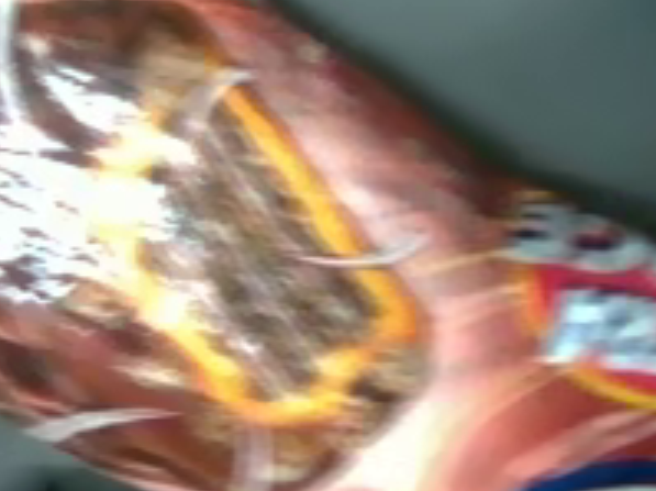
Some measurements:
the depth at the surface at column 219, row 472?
0.082 metres

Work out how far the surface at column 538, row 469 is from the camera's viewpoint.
0.080 metres

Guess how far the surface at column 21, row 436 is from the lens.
0.103 metres

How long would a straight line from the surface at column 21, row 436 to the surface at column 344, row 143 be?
0.044 metres

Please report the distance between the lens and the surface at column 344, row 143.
0.082 metres

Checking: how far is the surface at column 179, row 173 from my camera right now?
0.080 metres

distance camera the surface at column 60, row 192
0.081 metres

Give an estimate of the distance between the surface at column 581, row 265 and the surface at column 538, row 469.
0.016 metres

